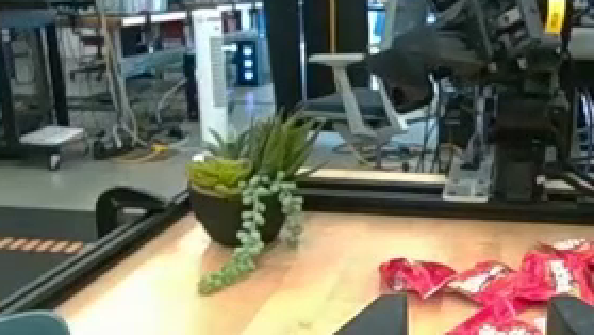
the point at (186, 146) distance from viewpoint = 15.1 ft
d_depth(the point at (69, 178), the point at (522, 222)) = 11.6 ft
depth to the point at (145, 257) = 2.2 ft
